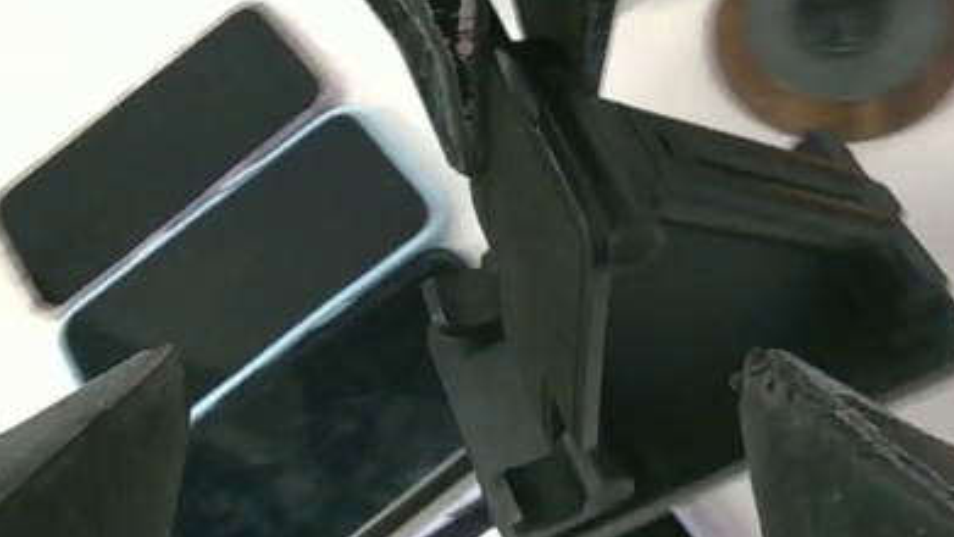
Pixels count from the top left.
**Okay, and how long is the phone near [230, 96]? Report lengths in millimetres. Number only.**
143

**Please tell me the depth of the phone near [230, 96] as seen from the camera. Report lengths in millimetres. Number only.**
437

